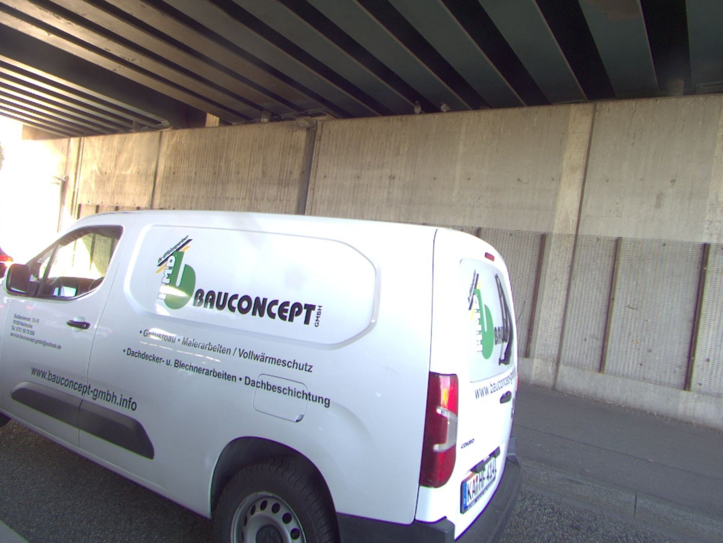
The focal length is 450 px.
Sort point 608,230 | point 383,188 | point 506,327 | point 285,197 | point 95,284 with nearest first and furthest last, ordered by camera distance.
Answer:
point 506,327, point 95,284, point 608,230, point 383,188, point 285,197

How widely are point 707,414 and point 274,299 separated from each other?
684cm

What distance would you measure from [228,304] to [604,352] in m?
6.45

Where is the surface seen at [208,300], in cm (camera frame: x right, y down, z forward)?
(-80, 15, 229)

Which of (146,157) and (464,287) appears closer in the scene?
(464,287)

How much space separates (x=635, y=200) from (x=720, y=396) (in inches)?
112

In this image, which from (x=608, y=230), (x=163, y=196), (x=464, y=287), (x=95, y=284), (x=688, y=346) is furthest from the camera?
(x=163, y=196)

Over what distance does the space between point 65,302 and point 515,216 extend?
6.71m

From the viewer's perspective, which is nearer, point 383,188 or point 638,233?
point 638,233

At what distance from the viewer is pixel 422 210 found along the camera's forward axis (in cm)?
853

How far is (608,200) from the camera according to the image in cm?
705

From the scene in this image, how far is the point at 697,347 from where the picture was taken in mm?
6325

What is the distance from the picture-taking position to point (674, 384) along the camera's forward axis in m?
6.45

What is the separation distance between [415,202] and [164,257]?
21.4ft

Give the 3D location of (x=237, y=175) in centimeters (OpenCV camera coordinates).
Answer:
(-306, -226, 1096)

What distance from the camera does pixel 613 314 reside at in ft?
22.5

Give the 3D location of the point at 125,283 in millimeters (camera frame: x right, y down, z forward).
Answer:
(-1407, 65, 2613)

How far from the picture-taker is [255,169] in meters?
10.7

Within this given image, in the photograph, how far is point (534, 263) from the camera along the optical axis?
7506mm

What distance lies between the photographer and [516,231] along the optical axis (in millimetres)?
7670

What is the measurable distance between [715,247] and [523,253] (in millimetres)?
2510

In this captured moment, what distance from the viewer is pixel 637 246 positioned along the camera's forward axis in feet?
22.4

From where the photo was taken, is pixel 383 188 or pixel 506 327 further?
pixel 383 188
